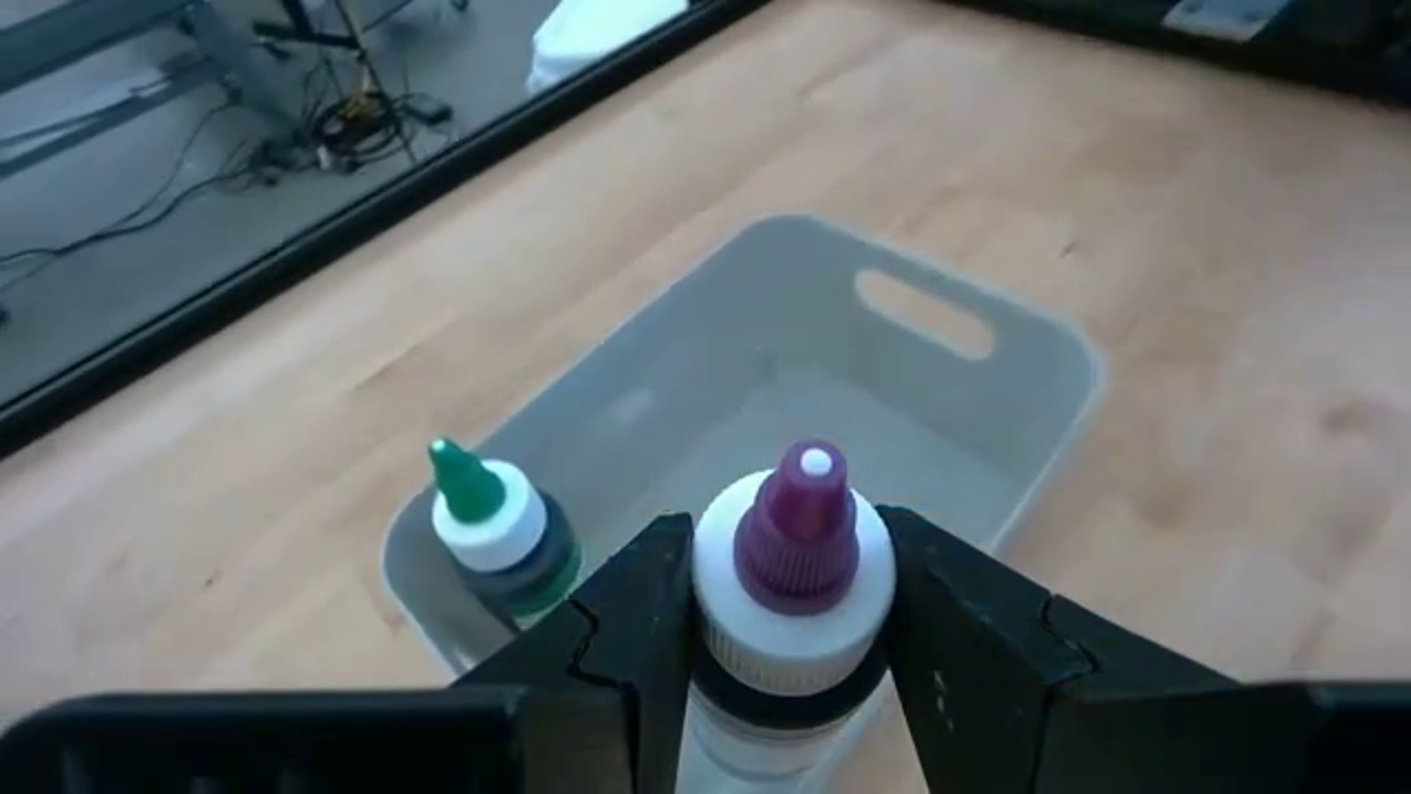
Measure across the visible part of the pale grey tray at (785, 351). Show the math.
Actual span ≈ 17.7 cm
Opposite edges: (532, 403), (1102, 372)
Span in the image = √((1102 − 532)² + (403 − 372)²) = 571 px
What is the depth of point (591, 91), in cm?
51.9
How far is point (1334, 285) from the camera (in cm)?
31.6
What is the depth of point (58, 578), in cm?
32.3
